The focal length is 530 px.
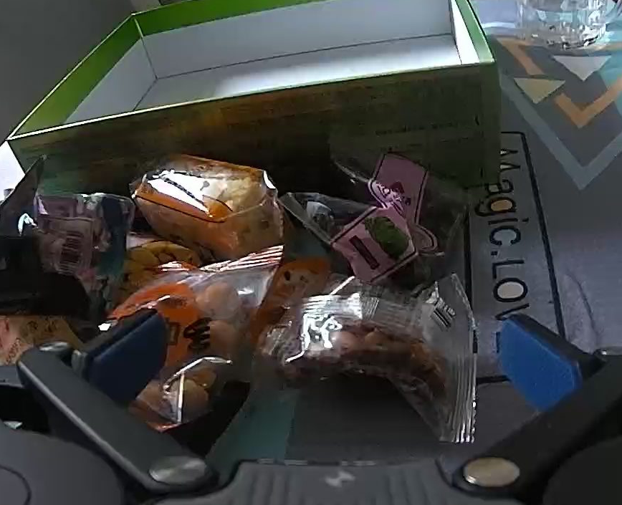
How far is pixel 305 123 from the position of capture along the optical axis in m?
0.246

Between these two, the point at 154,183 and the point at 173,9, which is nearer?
the point at 154,183

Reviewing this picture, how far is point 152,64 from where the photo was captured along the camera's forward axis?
449 mm

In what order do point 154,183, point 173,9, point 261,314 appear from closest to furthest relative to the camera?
point 261,314 → point 154,183 → point 173,9

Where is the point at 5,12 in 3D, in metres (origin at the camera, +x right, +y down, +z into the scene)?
(-0.454, -0.333, 0.627)

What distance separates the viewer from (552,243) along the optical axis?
221mm

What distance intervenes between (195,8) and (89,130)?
0.663 feet

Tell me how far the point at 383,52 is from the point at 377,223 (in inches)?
9.50

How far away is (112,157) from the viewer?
10.88 inches

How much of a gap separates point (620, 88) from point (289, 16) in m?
0.265

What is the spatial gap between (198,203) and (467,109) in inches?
4.99

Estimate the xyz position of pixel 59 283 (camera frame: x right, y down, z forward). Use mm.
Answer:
(-97, 14, 189)

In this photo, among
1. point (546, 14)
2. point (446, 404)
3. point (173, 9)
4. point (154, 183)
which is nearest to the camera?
point (446, 404)

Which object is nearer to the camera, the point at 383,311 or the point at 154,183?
the point at 383,311

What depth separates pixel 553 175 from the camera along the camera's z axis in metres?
0.253

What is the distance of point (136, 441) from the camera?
2.63 inches

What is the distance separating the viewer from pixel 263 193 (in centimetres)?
21.5

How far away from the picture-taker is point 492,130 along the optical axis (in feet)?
0.771

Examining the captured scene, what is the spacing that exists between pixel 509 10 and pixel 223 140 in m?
0.316

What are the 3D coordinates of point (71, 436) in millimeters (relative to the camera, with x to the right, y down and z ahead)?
(-37, 29, 73)

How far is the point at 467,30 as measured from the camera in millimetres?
285

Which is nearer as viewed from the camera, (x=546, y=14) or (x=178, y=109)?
(x=178, y=109)

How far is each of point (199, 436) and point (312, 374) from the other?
0.156ft
